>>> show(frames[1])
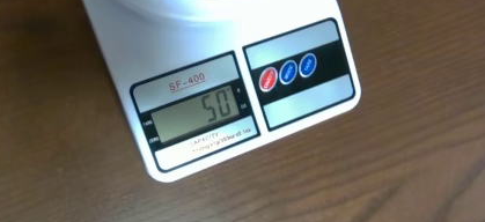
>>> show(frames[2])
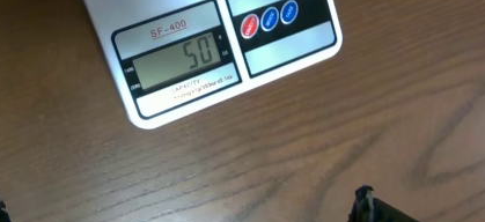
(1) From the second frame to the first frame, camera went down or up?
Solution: up
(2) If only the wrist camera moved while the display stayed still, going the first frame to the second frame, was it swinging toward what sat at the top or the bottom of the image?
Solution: the bottom
